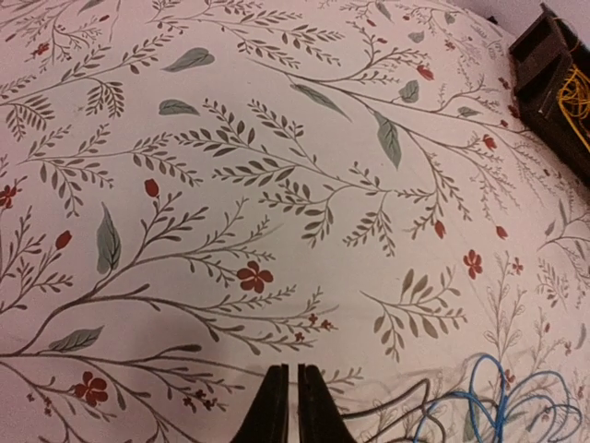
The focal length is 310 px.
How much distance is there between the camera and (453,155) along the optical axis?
190mm

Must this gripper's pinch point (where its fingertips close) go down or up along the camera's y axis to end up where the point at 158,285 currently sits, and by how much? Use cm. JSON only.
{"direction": "up", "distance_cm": 2.3}

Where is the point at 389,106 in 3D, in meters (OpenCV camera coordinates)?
(0.063, -0.072, 0.190)

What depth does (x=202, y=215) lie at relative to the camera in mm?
140

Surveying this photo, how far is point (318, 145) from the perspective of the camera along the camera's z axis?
0.166 meters

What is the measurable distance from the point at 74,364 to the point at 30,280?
44 millimetres

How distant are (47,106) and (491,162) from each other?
299mm

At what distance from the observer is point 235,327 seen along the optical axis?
126 millimetres

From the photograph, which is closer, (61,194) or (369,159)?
(61,194)

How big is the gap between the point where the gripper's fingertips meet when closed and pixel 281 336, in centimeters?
3.6

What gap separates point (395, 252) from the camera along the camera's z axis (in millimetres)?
155

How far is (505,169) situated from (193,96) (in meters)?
0.224

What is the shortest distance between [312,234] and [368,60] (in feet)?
0.459

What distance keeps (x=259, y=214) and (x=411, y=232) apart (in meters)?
0.082

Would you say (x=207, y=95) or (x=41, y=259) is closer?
(x=41, y=259)

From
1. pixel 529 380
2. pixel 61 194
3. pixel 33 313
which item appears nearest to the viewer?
pixel 33 313

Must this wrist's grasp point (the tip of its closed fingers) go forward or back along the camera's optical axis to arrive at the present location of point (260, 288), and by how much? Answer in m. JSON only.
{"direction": "forward", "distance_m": 0.041}

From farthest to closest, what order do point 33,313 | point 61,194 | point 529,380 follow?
1. point 529,380
2. point 61,194
3. point 33,313

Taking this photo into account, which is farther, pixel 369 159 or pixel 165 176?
pixel 369 159

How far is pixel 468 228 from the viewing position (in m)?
0.172

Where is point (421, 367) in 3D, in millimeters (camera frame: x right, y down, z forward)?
(65, 76, 137)

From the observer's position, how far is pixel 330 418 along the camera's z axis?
0.063 m

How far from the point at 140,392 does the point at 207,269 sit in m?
0.062

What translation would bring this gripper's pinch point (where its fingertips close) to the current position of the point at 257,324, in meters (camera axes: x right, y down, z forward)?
(-0.015, -0.006, 0.035)

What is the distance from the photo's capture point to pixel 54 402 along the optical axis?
94 millimetres

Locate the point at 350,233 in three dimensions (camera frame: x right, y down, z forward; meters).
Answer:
(0.029, 0.008, 0.153)

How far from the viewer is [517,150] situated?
21.5cm
